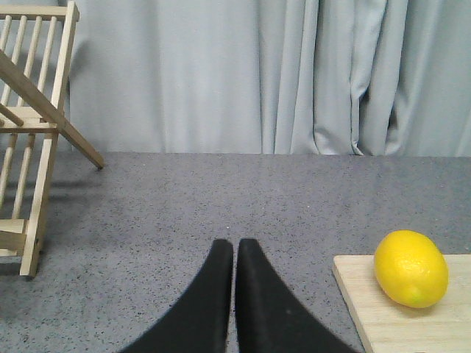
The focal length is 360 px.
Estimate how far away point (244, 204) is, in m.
0.56
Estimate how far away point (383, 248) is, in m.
0.37
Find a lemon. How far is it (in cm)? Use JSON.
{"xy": [411, 268], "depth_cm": 34.4}
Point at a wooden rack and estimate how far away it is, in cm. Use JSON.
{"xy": [32, 140], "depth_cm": 47.5}
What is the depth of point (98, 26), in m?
0.61
